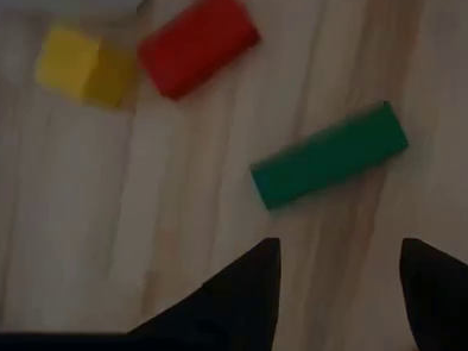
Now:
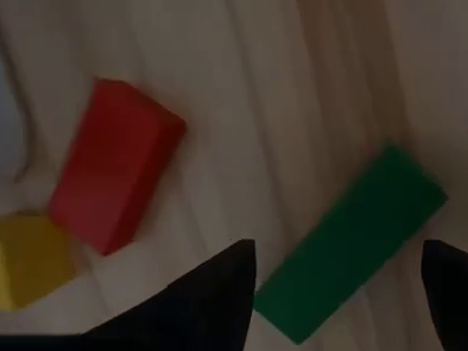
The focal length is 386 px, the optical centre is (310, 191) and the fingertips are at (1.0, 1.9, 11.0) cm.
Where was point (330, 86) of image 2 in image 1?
[365, 56]
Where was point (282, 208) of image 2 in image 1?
[300, 114]
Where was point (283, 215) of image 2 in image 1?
[298, 121]
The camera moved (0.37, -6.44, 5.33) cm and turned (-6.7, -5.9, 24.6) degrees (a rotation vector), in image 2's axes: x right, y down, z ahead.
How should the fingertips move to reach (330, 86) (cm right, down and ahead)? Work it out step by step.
In image 1: (365, 56)
Lens distortion: small
With the camera's turn undone = (365, 56) rotated by (6.7, 5.9, -24.6) degrees = (333, -18)
Shift in y = -18 - 86 = -104 px
Pixels from centre = -18 - 191 = -209 px
Depth = (focal length * move down - pixels from centre * move ahead) / shift = (386 * (-6.44) - (-209) * 5.33) / (-104) = (-2485.84 - (-1113.97)) / (-104) = -1371.87 / (-104) = 13.2 cm
Right of the camera = (x - centre x) * depth / focal length = (330 - 310) * 13.2 / 386 = 0.7 cm
Down from the camera = (y - centre y) * depth / focal length = (86 - 191) * 13.2 / 386 = -3.6 cm
From the fingertips = (right, down, depth) - fingertips = (0.7, -3.6, 13.2) - (1.0, 1.9, 11.0) = (-0.3, -5.5, 2.2) cm
Would closing now pinch that exact spot? no
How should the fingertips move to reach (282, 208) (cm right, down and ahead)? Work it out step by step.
In image 1: (300, 114)
Lens distortion: small
With the camera's turn undone = (300, 114) rotated by (6.7, 5.9, -24.6) degrees = (297, 70)
Shift in y = 70 - 208 = -138 px
Pixels from centre = 70 - 191 = -121 px
Depth = (focal length * move down - pixels from centre * move ahead) / shift = (386 * (-6.44) - (-121) * 5.33) / (-138) = (-2485.84 - (-644.93)) / (-138) = -1840.91 / (-138) = 13.3 cm
Right of the camera = (x - centre x) * depth / focal length = (282 - 310) * 13.3 / 386 = -1.0 cm
Down from the camera = (y - centre y) * depth / focal length = (208 - 191) * 13.3 / 386 = 0.6 cm
From the fingertips = (right, down, depth) - fingertips = (-1.0, 0.6, 13.3) - (1.0, 1.9, 11.0) = (-2.0, -1.3, 2.3) cm
Would closing now pinch that exact spot? no
